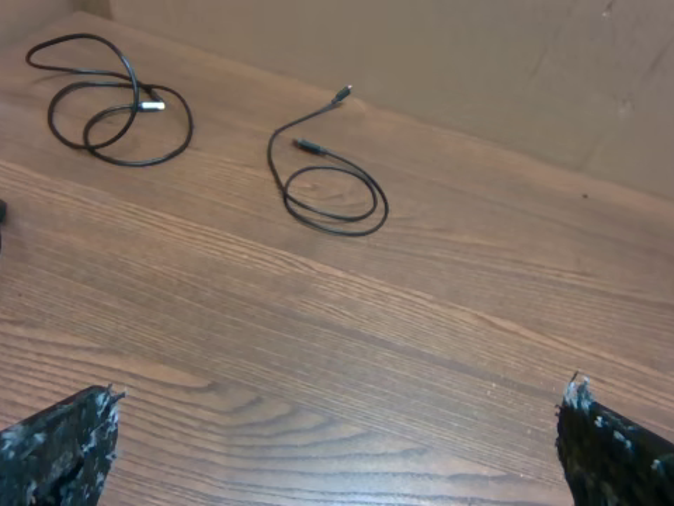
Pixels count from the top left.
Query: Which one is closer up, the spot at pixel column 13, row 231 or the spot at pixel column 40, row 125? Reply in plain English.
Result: The spot at pixel column 13, row 231 is nearer.
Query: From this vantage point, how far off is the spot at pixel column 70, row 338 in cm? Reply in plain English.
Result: 37.2 centimetres or so.
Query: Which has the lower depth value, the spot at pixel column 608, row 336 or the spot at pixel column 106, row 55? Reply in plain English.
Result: That would be the spot at pixel column 608, row 336.
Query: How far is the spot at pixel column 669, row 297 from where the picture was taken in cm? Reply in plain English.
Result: I'd say 57.3 centimetres.
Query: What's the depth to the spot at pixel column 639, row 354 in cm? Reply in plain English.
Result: That's 49.4 centimetres.
